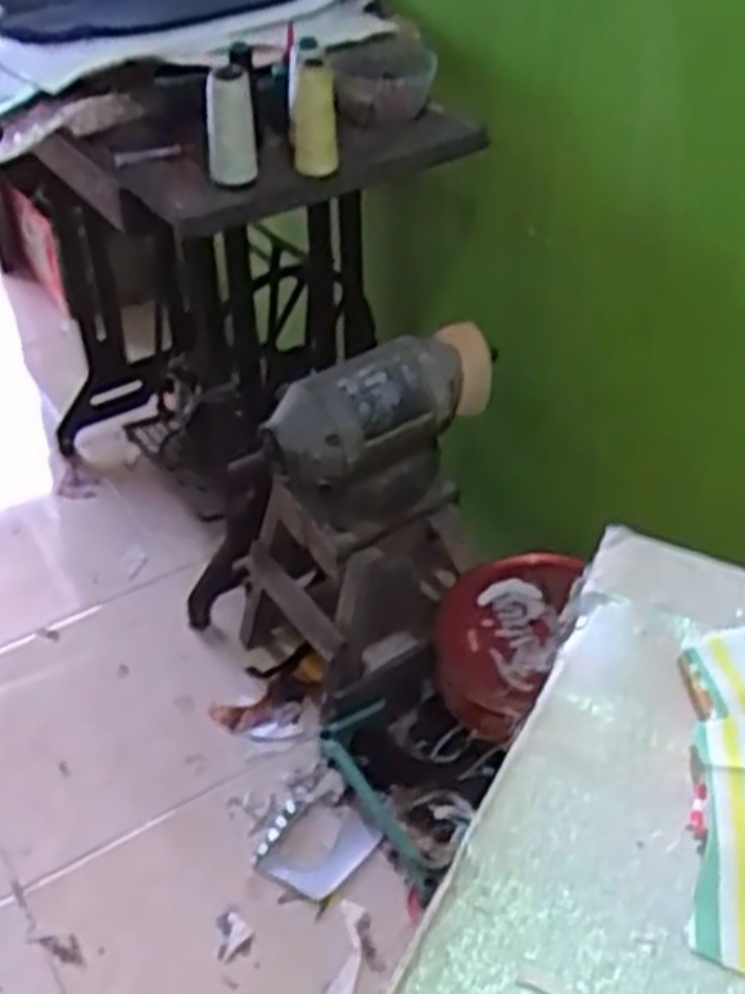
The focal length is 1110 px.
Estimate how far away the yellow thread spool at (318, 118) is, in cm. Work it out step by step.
Edges: (311, 58), (318, 178)
True size ≈ 12.3 cm
Apparent size = √((318 - 311)² + (178 - 58)²) = 120 px
Distance from the camera = focal length · true size / apparent size = 1110 · 12.3 / 120 = 113.8 cm
